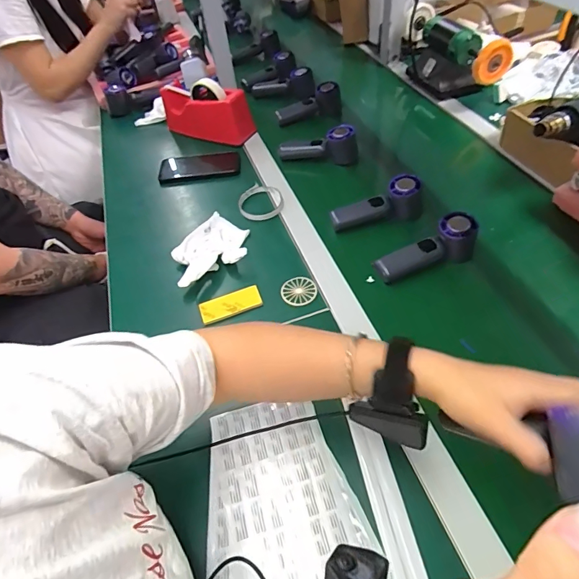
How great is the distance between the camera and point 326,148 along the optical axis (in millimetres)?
770

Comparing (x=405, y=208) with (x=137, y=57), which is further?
(x=137, y=57)

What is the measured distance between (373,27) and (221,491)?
43.88 inches

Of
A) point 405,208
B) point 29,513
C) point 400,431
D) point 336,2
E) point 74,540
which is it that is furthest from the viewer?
point 336,2

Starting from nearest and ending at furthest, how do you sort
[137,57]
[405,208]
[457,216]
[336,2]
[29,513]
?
[29,513], [457,216], [405,208], [137,57], [336,2]

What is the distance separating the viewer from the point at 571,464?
0.269 metres

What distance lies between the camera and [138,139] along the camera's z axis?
93.0 cm

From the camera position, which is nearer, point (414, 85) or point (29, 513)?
point (29, 513)

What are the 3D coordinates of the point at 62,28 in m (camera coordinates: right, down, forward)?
(-0.636, -0.730, 1.106)

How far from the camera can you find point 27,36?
868 mm

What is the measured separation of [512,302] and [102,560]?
2.071 ft

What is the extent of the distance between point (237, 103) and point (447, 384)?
26.72 inches

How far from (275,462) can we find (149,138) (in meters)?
0.786

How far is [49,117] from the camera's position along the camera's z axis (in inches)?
40.16

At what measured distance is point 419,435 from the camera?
0.374 m

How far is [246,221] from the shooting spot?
69.1cm

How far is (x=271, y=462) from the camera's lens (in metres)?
0.451

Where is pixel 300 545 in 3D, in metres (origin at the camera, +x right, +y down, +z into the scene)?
(0.010, 0.241, 0.401)

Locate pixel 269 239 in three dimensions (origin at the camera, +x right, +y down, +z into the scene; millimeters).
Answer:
(-33, -82, 669)

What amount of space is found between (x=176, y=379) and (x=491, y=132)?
786mm

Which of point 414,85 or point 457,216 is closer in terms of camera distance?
point 457,216

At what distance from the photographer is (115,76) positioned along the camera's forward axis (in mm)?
985

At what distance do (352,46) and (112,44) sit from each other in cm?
64.6
